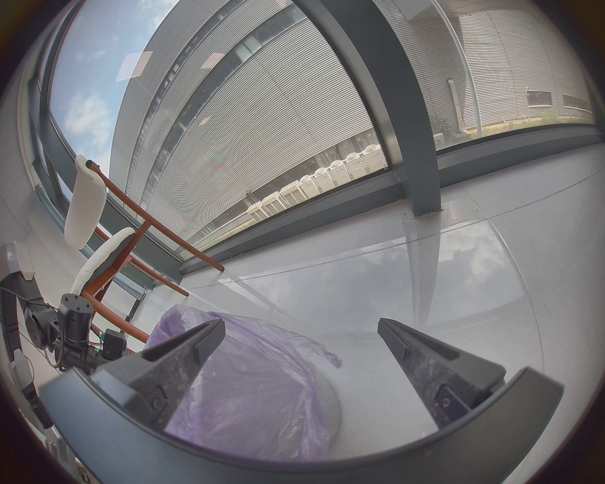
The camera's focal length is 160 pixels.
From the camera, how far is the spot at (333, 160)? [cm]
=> 41.6
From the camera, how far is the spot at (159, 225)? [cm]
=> 51.0
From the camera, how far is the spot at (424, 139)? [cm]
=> 18.9
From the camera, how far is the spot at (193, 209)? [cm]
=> 65.7
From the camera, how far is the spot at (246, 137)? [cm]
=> 40.3
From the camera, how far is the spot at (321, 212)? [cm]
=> 44.8
